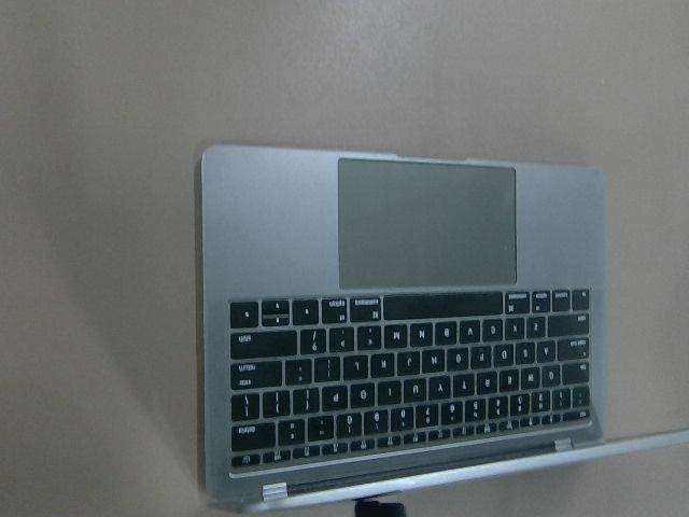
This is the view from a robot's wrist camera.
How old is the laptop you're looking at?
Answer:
Can't tell from the photo
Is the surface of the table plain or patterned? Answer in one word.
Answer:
Plain
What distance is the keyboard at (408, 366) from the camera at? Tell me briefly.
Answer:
About 34.0 cm.
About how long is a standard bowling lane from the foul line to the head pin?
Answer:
It is 60 feet, or about 18.3 metres, long.
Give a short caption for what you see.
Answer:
Open laptop viewed upside down from above
